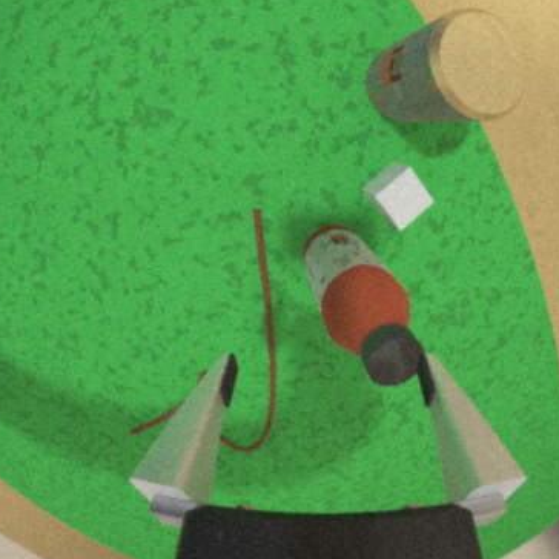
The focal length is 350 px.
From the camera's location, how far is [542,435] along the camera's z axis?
18.71 inches

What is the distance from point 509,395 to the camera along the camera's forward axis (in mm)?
407

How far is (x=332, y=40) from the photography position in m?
0.228

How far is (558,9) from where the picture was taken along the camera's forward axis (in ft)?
2.554

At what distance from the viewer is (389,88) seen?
199 millimetres

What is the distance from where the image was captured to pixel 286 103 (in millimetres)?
249

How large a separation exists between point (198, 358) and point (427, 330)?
238 mm

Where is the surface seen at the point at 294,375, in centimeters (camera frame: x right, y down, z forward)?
(1.3, 10.0, 35.4)

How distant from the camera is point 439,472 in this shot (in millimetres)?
466

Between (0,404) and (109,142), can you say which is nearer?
(109,142)

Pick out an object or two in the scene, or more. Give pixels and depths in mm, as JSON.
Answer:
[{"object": "bottle", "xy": [361, 304], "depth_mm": 180}, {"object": "block", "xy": [398, 195], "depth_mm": 247}, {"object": "can", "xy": [450, 71], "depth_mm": 135}]

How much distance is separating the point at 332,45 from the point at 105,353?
0.359m

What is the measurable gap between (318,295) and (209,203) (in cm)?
12.3

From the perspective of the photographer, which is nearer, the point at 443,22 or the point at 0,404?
the point at 443,22

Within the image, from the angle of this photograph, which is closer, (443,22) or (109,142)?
(443,22)

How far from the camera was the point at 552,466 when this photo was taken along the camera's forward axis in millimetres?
548

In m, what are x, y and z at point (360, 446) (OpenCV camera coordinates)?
(0.098, 0.219, 0.412)

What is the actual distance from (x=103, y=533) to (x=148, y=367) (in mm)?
496
